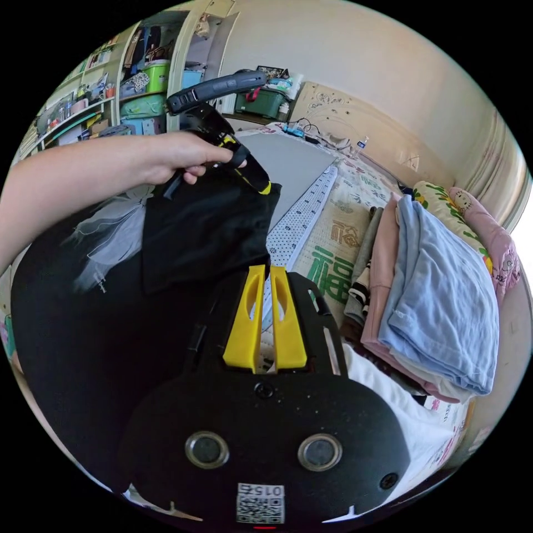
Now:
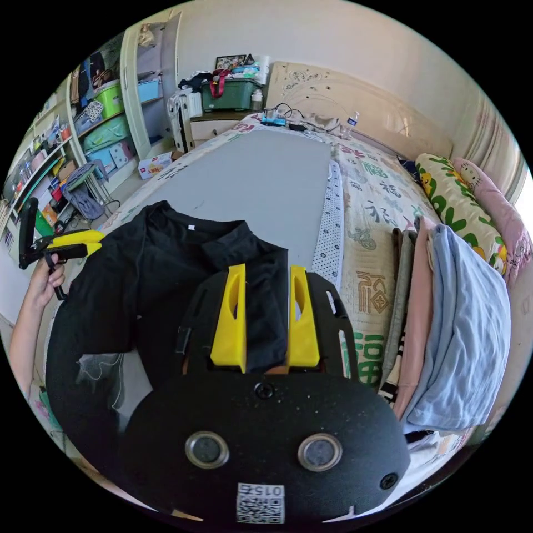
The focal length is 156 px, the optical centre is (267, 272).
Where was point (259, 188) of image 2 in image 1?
[268, 162]
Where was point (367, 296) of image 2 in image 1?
[339, 234]
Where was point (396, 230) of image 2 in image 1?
[373, 208]
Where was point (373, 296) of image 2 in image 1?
[344, 235]
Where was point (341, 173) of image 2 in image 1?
[337, 173]
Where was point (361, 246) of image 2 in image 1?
[340, 209]
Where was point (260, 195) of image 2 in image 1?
[268, 165]
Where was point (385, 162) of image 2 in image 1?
[383, 182]
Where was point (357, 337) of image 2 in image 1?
[328, 253]
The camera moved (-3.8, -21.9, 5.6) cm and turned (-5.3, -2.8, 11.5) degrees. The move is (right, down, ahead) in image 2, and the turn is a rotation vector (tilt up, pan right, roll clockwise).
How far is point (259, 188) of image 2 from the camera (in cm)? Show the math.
In image 1: (268, 162)
Lens distortion: too large to triangulate
Depth ~ 43.6 cm
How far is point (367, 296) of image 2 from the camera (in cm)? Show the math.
In image 1: (339, 234)
Lens distortion: too large to triangulate
Depth ~ 29.5 cm
